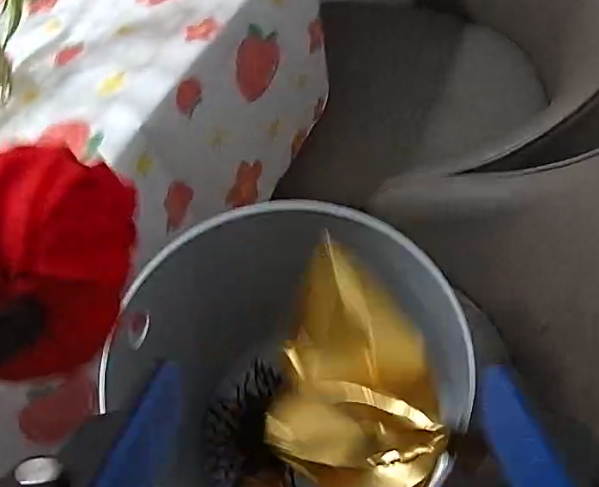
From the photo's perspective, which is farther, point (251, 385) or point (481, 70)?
point (481, 70)

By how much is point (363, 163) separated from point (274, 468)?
0.40 m

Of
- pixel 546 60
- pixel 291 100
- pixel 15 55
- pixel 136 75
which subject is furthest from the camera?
pixel 546 60

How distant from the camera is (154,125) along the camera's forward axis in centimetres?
40.4

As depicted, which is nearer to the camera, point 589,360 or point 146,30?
point 589,360

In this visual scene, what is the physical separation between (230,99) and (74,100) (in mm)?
150

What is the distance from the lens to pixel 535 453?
88mm

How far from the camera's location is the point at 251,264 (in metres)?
0.39

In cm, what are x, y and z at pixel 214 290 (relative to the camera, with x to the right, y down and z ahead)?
(-6.5, 3.6, 39.9)

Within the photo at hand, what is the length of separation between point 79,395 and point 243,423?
16.0 cm

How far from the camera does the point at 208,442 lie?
1.591ft

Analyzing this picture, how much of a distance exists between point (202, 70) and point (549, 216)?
323 mm

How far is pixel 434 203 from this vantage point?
1.694 ft

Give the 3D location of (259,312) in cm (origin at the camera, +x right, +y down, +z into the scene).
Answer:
(-3.6, 6.1, 46.6)

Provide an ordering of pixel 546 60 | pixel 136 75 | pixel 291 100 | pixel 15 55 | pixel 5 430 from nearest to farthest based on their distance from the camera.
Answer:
pixel 5 430 < pixel 136 75 < pixel 15 55 < pixel 291 100 < pixel 546 60

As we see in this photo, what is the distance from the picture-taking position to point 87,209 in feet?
0.51

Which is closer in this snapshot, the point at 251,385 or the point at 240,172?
the point at 251,385

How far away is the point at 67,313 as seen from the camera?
0.16 meters

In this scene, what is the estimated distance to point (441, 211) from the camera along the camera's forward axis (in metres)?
0.51

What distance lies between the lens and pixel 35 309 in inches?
5.92

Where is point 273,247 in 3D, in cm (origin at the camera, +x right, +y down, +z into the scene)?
(-1.9, 0.3, 38.3)

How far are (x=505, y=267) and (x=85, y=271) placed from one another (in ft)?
1.33

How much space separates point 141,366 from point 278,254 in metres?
0.13
